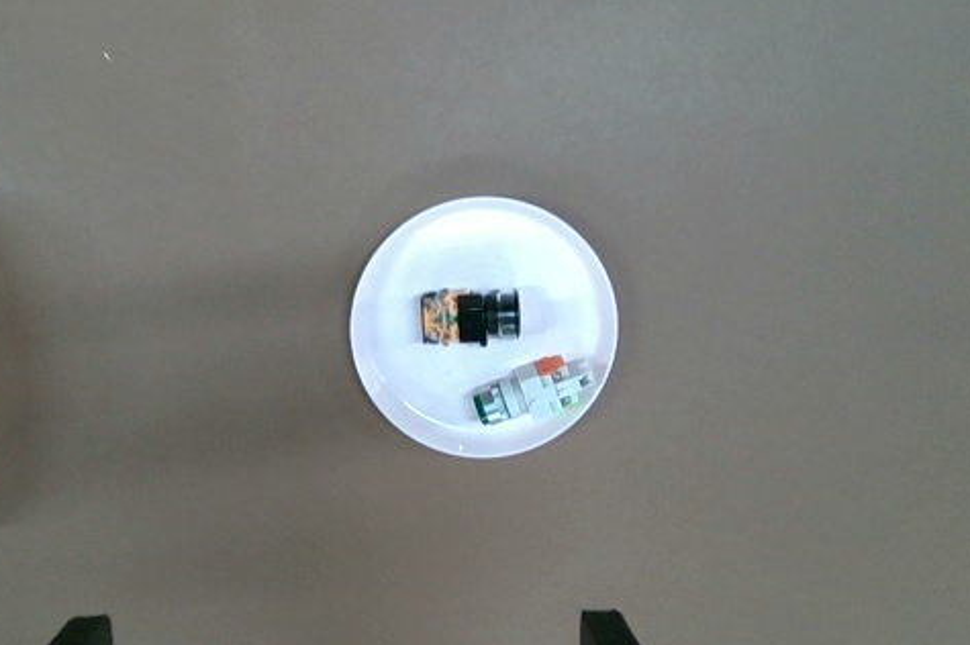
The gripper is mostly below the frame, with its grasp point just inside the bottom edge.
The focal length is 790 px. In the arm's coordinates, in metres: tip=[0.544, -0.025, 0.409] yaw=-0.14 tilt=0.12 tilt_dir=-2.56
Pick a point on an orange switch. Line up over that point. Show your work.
Orange switch: at (474, 317)
Going straight down, the gripper lands at: (427, 317)
Offset right in the image ≈ 0.032 m
Offset up in the image ≈ 0.001 m
Image right, in the arm's axes = (cos(yaw), sin(yaw)) = (cos(-0.14), sin(-0.14)) = (0.990, -0.140)
Image up, in the arm's axes = (-sin(yaw), cos(yaw)) = (0.140, 0.990)
Move = offset right * image right + offset up * image up = 0.032 * (0.990, -0.140) + 0.001 * (0.140, 0.990) = (0.032, -0.003) m
New position = tip + move = (0.544, -0.025) + (0.032, -0.003) = (0.576, -0.028) m
Length of the move = sqrt(0.032^2 + (-0.003)^2) = 0.032 m
Lined up to begin with (within 0.02 m)? 0.032 >= 0.02, so no
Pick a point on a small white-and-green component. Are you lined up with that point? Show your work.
Small white-and-green component: at (531, 390)
Going straight down, the gripper lands at: (427, 317)
Offset right in the image ≈ 0.072 m
Offset up in the image ≈ -0.051 m
Image right, in the arm's axes = (cos(yaw), sin(yaw)) = (cos(-0.14), sin(-0.14)) = (0.990, -0.140)
Image up, in the arm's axes = (-sin(yaw), cos(yaw)) = (0.140, 0.990)
Move = offset right * image right + offset up * image up = 0.072 * (0.990, -0.140) + (-0.051) * (0.140, 0.990) = (0.064, -0.061) m
New position = tip + move = (0.544, -0.025) + (0.064, -0.061) = (0.608, -0.086) m
Length of the move = sqrt(0.064^2 + (-0.061)^2) = 0.088 m
Lined up (within 0.02 m)? 0.088 >= 0.02, so no
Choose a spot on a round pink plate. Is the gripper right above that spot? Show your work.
Round pink plate: at (399, 368)
Going straight down, the gripper lands at: (427, 317)
Offset right in the image ≈ -0.022 m
Offset up in the image ≈ -0.040 m
Image right, in the arm's axes = (cos(yaw), sin(yaw)) = (cos(-0.14), sin(-0.14)) = (0.990, -0.140)
Image up, in the arm's axes = (-sin(yaw), cos(yaw)) = (0.140, 0.990)
Move = offset right * image right + offset up * image up = -0.022 * (0.990, -0.140) + (-0.040) * (0.140, 0.990) = (-0.027, -0.037) m
New position = tip + move = (0.544, -0.025) + (-0.027, -0.037) = (0.517, -0.062) m
Length of the move = sqrt((-0.027)^2 + (-0.037)^2) = 0.046 m
Lined up (within 0.02 m)? 0.046 >= 0.02, so no
